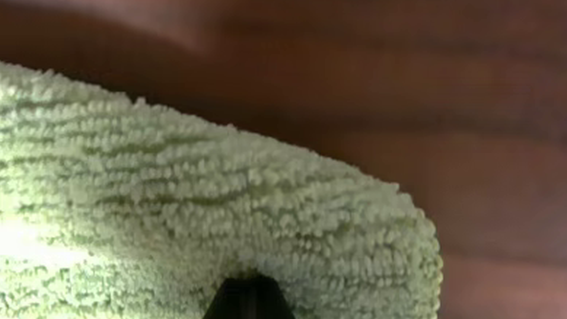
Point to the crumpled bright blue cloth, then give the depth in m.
not visible
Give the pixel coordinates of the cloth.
[47, 246]
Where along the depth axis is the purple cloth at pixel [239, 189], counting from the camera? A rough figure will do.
purple cloth not visible
